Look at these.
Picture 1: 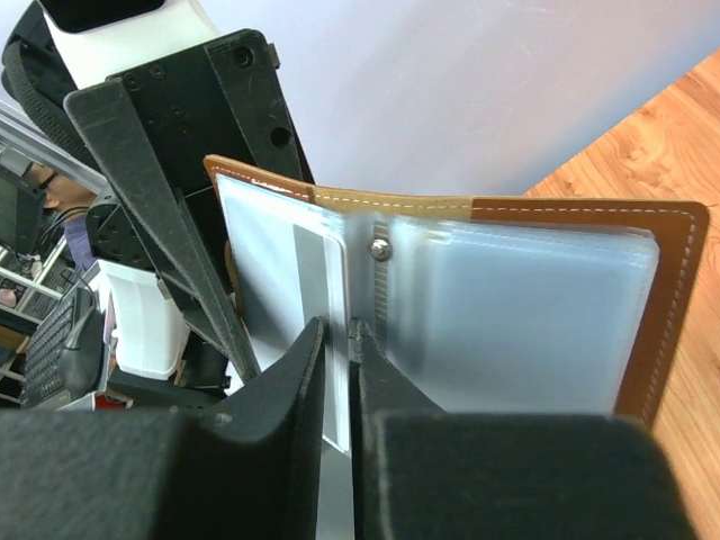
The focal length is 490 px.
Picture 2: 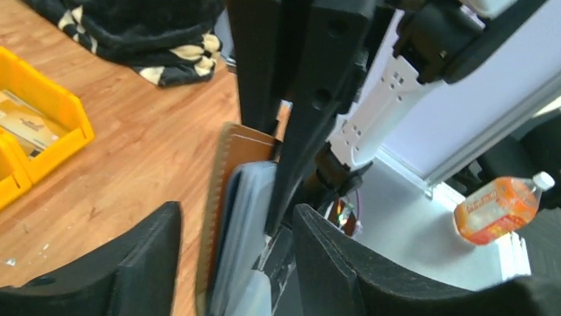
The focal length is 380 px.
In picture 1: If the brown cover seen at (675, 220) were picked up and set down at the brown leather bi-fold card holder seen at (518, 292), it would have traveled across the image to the left.
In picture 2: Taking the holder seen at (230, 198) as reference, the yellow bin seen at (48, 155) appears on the left side in the photo.
